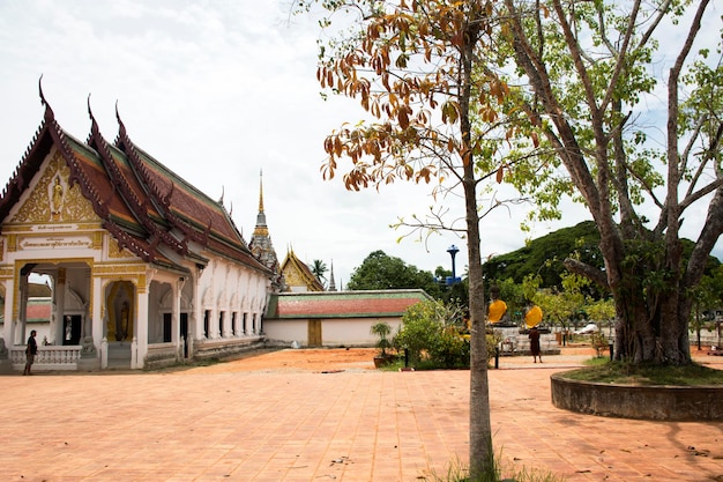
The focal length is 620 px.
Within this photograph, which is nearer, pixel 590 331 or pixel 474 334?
pixel 474 334

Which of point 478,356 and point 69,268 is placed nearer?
point 478,356

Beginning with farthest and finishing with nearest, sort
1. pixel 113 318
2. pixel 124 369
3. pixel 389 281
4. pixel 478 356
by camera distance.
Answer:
pixel 389 281 > pixel 113 318 > pixel 124 369 > pixel 478 356

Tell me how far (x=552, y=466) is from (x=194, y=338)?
1962cm

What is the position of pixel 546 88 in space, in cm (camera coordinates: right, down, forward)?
(248, -204, 836)

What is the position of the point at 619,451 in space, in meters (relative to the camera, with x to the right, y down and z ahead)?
(2.50, 2.04, 6.06)

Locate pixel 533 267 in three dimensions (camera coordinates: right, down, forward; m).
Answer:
(14.65, 2.27, 53.34)

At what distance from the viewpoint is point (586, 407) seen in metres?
8.37

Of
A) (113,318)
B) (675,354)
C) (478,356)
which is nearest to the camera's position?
(478,356)

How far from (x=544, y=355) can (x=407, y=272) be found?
33072 mm

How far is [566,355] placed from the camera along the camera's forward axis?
2288cm

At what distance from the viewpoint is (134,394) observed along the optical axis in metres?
11.9

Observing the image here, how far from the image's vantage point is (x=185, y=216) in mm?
25719

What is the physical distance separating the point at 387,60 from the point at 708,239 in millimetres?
6845

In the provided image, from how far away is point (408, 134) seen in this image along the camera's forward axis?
15.7 feet

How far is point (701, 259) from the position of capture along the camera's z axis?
909 centimetres

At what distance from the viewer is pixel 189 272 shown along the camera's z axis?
872 inches

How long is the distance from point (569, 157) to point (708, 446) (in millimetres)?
4240

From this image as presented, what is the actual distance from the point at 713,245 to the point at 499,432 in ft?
15.0

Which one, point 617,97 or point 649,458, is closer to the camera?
point 649,458

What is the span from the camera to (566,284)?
954 centimetres

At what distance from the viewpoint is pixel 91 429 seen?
8.00 m

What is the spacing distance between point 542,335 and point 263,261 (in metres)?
24.6
